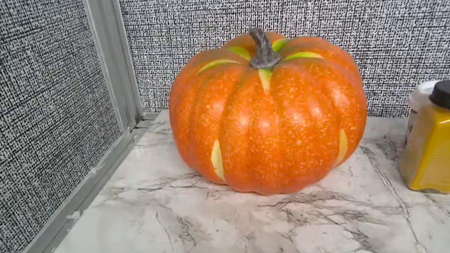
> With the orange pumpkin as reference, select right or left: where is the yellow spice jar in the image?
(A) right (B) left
(A) right
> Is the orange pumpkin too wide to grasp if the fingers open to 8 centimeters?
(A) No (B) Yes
(B) Yes
